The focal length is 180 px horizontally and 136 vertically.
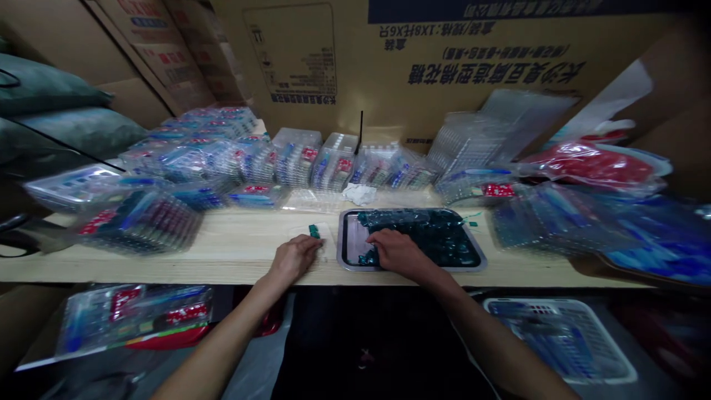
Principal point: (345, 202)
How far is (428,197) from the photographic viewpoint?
53.2 centimetres

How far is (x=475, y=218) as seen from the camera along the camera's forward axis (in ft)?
1.544

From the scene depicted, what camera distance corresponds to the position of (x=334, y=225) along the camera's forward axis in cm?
46.4

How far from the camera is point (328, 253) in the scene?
1.340ft

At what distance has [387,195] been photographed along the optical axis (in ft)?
1.603

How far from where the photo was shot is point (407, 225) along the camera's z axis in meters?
0.429

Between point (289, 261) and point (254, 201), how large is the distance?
0.904 feet

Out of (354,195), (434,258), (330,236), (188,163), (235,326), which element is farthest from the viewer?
(188,163)

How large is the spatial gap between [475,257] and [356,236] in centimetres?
26.1

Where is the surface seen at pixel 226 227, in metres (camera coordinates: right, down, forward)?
(-0.320, 0.090, 0.476)

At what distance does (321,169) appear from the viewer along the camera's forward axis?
0.480 metres

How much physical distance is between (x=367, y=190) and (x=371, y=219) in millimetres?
118

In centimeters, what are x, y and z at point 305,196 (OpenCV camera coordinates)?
(-13.5, -2.4, 60.0)

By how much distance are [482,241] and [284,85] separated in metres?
0.825

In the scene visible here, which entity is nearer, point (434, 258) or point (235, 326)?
point (235, 326)

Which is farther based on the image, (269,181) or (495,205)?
(269,181)

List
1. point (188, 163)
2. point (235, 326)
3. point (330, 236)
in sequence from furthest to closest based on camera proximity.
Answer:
point (188, 163), point (330, 236), point (235, 326)

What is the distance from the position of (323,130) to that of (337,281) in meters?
0.657

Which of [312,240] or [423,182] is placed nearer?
[312,240]

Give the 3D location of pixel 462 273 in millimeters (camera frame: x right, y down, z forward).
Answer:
(234, 188, 352)

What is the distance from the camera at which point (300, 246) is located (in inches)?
13.28

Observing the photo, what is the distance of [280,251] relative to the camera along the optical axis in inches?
13.19

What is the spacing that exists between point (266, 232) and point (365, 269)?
0.276m
